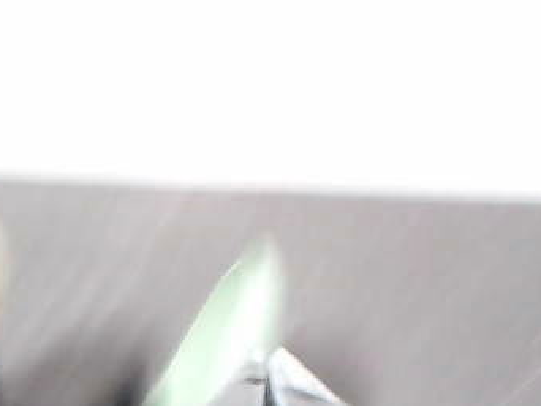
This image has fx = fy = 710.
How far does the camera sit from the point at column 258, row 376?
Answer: roughly 11.7 centimeters
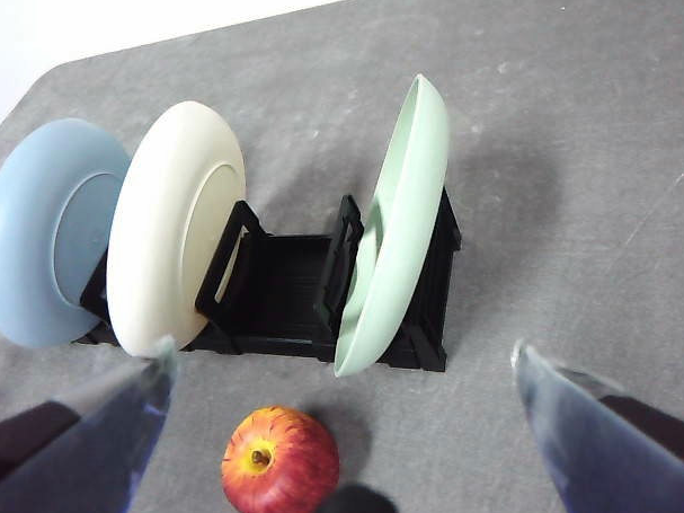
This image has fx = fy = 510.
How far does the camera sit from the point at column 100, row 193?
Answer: roughly 44.4 centimeters
